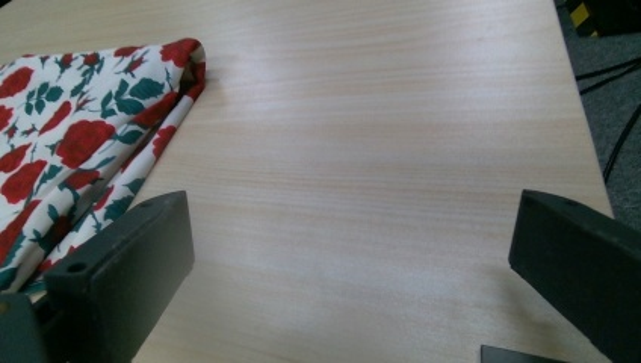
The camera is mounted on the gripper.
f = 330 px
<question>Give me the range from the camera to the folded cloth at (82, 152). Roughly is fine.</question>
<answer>18 cm</answer>
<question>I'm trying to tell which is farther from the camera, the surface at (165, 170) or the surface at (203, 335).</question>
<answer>the surface at (165, 170)</answer>
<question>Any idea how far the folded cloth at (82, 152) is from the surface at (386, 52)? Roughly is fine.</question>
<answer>18 cm</answer>
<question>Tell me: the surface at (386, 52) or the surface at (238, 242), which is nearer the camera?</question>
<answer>the surface at (238, 242)</answer>
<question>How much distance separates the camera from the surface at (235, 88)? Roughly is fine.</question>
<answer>22 cm</answer>
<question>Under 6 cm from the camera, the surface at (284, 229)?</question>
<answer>no</answer>
